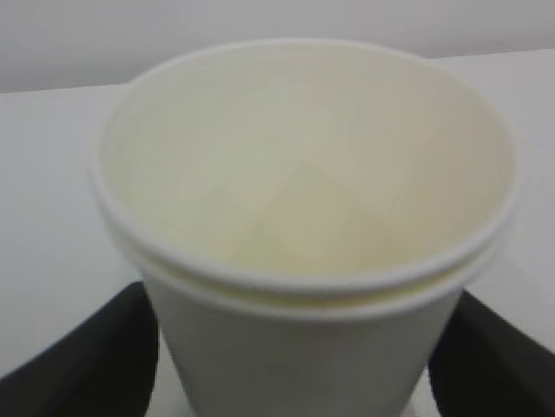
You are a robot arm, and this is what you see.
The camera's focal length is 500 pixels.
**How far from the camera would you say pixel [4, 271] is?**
16.9cm.

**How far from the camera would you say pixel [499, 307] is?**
15.7cm.

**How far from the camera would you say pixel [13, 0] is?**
27.0cm.

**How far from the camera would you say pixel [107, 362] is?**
8.6cm.

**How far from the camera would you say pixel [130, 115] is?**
8.7cm.

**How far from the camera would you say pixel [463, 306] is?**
9.7cm.

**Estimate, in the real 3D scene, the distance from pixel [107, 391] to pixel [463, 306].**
6.6cm.

